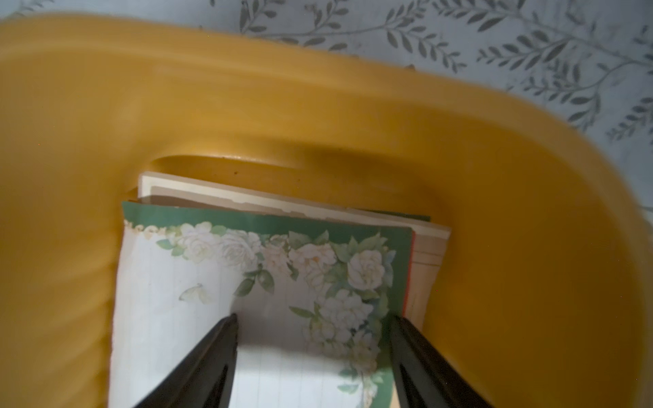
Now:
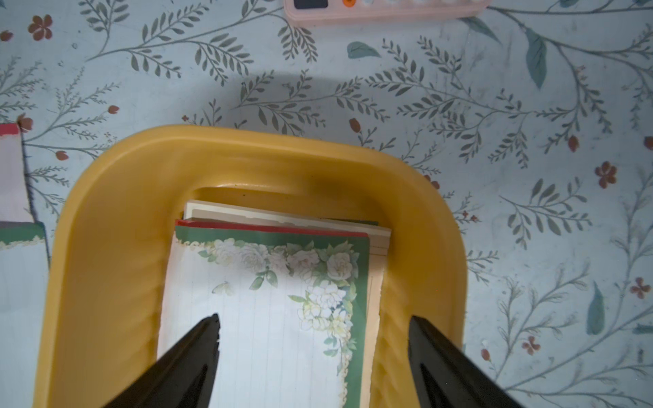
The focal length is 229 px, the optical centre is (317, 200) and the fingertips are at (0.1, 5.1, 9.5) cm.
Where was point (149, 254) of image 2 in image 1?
[96, 255]
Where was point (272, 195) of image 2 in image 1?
[276, 173]
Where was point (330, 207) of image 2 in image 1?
[360, 194]
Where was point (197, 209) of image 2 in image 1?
[158, 186]
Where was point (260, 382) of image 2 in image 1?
out of view
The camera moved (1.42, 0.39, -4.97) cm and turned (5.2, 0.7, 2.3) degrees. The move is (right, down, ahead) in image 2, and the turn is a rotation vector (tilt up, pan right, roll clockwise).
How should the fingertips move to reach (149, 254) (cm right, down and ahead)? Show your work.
Same point in image 1: (96, 255)
Lens distortion: small
Corrected for the turn = (96, 255) rotated by (-5.2, -0.7, -2.3) degrees = (87, 288)
Disparity in x = 87 − 149 = -62 px
Pixels from centre = 87 − 317 = -230 px
Depth = (focal length × move right − pixels from centre × move ahead) / disparity = (229 × 1.42 − (-230) × (-4.97)) / (-62) = (325.18 − 1143.1) / (-62) = -817.92 / (-62) = 13.2 cm
Right of the camera ≈ -9.7 cm
Down from the camera ≈ 2.9 cm
From the fingertips = (right, down, depth) − fingertips = (-9.7, 2.9, 13.2) − (0.1, 5.1, 9.5) = (-9.8, -2.2, 3.7) cm
Would closing now pinch that exact spot? no
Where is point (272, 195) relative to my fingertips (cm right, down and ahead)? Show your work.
Same point in image 1: (276, 173)
Lens distortion: small
Corrected for the turn = (276, 173) rotated by (-5.2, -0.7, -2.3) degrees = (273, 196)
Disparity in x = 273 − 272 = 1 px, too small to triangulate
Depth ≈ 15.1 cm
Right of the camera = (x − centre x) × depth / focal length = (272 − 317) × 15.1 / 229 = -3.0 cm
Down from the camera = (y − centre y) × depth / focal length = (195 − 200) × 15.1 / 229 = -0.3 cm
From the fingertips = (right, down, depth) − fingertips = (-3.0, -0.3, 15.1) − (0.1, 5.1, 9.5) = (-3.1, -5.4, 5.6) cm
Would closing now pinch that exact spot? no
